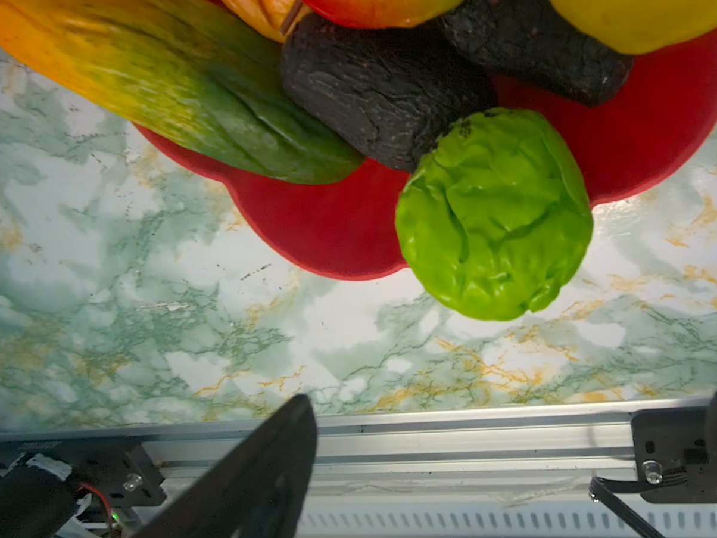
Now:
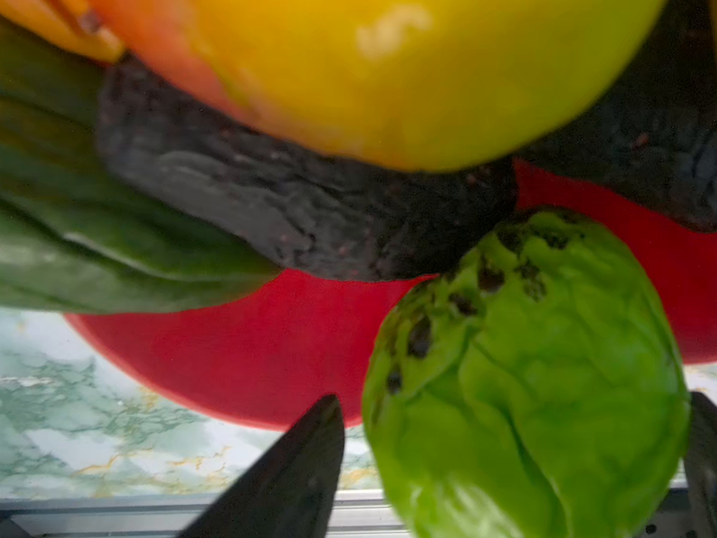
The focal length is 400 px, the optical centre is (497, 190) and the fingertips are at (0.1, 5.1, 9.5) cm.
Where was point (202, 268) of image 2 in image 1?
[317, 147]
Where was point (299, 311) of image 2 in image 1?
[366, 196]
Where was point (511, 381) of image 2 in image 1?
[448, 177]
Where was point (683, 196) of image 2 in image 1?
[568, 69]
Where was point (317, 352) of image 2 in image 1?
[373, 231]
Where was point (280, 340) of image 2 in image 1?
[352, 221]
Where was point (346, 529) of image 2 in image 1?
[390, 459]
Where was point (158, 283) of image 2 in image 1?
[295, 152]
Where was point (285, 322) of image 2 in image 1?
[357, 206]
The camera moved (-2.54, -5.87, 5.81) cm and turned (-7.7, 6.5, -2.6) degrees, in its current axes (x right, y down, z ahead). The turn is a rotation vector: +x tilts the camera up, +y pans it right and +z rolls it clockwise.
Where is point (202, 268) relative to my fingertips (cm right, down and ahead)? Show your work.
In image 1: (317, 147)
Lens distortion: small
Without the rotation = (317, 147) rotated by (7.7, -6.5, 2.6) degrees = (257, 77)
Disparity in y = 77 − 268 = -191 px
Pixels from centre = 77 − 190 = -113 px
Depth = (focal length × move down − pixels from centre × move ahead) / disparity = (400 × (-5.87) − (-113) × 5.81) / (-191) = (-2348 − (-656.53)) / (-191) = -1691.47 / (-191) = 8.9 cm
Right of the camera = (x − centre x) × depth / focal length = (202 − 497) × 8.9 / 400 = -6.6 cm
Down from the camera = (y − centre y) × depth / focal length = (268 − 190) × 8.9 / 400 = 1.7 cm
From the fingertips = (right, down, depth) − fingertips = (-6.6, 1.7, 8.9) − (0.1, 5.1, 9.5) = (-6.7, -3.4, -0.6) cm
Between the fingers? no
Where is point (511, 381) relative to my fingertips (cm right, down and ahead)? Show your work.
In image 1: (448, 177)
Lens distortion: small
Without the rotation = (448, 177) rotated by (7.7, -6.5, 2.6) degrees = (402, 118)
Disparity in y = 118 − 381 = -263 px
Pixels from centre = 118 − 190 = -72 px
Depth = (focal length × move down − pixels from centre × move ahead) / disparity = (400 × (-5.87) − (-72) × 5.81) / (-263) = (-2348 − (-418.32)) / (-263) = -1929.68 / (-263) = 7.3 cm
Right of the camera ≈ 0.3 cm
Down from the camera ≈ 3.3 cm
From the fingertips = (right, down, depth) − fingertips = (0.3, 3.3, 7.3) − (0.1, 5.1, 9.5) = (0.2, -1.8, -2.2) cm
Between the fingers? no
